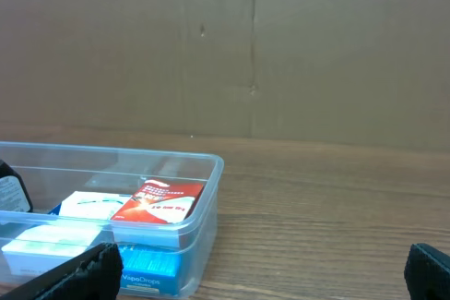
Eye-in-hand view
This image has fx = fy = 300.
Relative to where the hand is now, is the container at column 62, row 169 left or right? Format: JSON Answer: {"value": "left"}
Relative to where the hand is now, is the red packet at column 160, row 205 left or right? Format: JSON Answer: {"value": "left"}
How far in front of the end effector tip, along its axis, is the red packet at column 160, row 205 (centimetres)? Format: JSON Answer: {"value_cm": 18.8}
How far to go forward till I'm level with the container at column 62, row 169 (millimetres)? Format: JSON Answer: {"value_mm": 264}
